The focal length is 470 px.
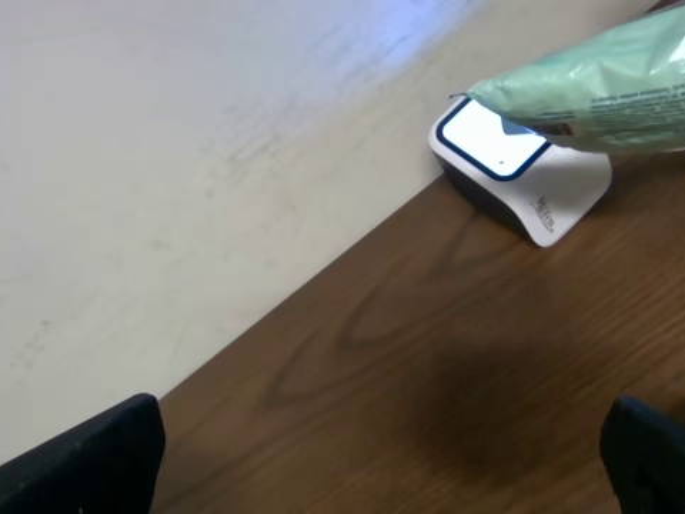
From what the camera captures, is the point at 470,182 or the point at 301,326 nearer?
the point at 470,182

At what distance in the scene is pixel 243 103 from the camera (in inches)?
14.93

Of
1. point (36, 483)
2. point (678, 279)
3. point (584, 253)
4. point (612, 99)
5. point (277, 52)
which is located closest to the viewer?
point (36, 483)

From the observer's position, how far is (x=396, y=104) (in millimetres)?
422

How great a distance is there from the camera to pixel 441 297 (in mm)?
387

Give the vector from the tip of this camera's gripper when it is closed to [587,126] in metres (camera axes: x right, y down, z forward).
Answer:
(0.095, -0.088, 0.089)

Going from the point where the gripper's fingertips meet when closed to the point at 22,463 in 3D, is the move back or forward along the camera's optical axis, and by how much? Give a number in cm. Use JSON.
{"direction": "back", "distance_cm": 2.5}

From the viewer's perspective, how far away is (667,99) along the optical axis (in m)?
0.161

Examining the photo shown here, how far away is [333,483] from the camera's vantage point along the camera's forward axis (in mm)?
344

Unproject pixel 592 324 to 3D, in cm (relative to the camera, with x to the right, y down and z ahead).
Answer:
(17.2, 4.7, 30.4)

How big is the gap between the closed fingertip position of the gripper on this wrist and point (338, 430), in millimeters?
292

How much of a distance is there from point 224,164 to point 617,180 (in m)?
0.326

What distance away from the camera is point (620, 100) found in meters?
0.170

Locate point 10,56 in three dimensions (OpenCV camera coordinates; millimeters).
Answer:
(-216, -131, 318)

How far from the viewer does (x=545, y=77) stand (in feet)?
0.605

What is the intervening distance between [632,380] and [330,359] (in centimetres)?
23.9

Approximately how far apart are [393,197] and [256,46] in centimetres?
19.4

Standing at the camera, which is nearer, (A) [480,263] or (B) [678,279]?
(B) [678,279]

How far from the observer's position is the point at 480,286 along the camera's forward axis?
37.3cm

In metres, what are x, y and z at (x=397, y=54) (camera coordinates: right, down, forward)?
(0.048, -0.175, 0.397)

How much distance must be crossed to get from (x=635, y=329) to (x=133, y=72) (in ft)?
1.279

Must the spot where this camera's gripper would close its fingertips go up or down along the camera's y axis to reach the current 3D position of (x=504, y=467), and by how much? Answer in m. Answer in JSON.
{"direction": "down", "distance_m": 0.099}

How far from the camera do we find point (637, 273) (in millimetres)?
308

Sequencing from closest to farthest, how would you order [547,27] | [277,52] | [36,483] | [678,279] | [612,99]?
1. [36,483]
2. [612,99]
3. [678,279]
4. [277,52]
5. [547,27]

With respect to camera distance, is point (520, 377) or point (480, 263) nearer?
point (520, 377)

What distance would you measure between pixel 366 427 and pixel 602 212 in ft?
0.822

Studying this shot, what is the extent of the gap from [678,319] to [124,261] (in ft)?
1.406
